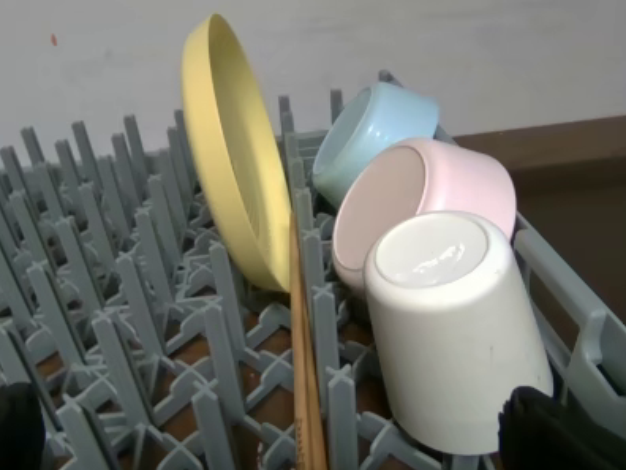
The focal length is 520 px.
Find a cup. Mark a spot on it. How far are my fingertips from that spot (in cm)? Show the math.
Where the fingertips would meet: pixel (267, 412), depth ~ 9.5 cm
Cup: pixel (452, 322), depth ~ 18.4 cm
Forward = object depth - fingertip depth = 18.4 - 9.5 = 8.9 cm
Right of the fingertips ~ 6.6 cm
Down from the fingertips ~ -0.1 cm
Total distance = sqrt(forward**2 + right**2 + down**2) = sqrt(8.9**2 + 6.6**2 + (-0.1)**2) = 11.1 cm
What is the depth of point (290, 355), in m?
0.313
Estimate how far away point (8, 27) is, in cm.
53.2
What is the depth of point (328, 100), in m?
0.589
